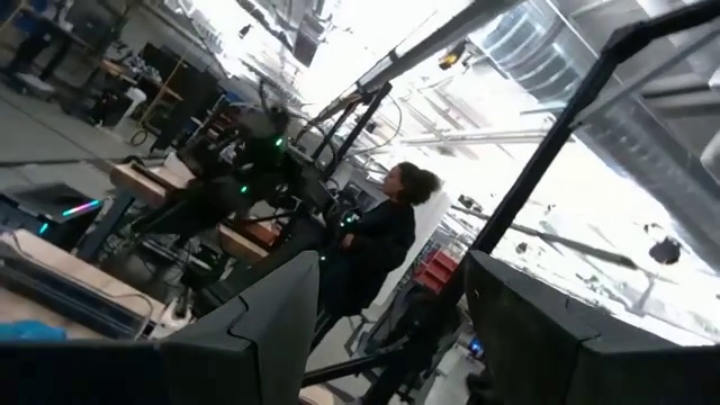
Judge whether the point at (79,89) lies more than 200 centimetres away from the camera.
yes
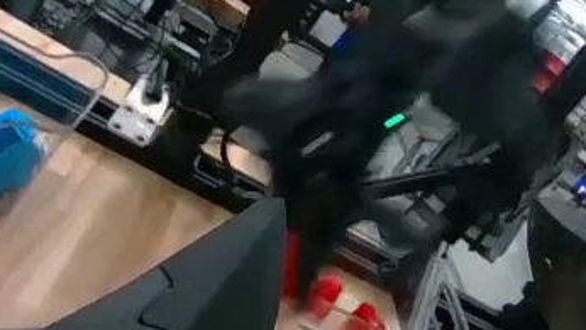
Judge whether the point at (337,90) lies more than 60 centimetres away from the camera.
no
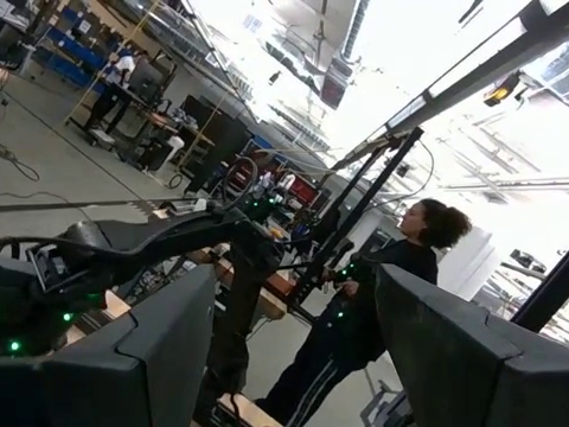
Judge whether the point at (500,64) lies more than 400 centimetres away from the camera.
no
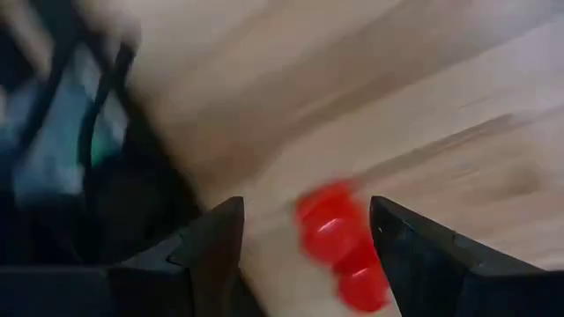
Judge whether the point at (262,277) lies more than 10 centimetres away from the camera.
yes
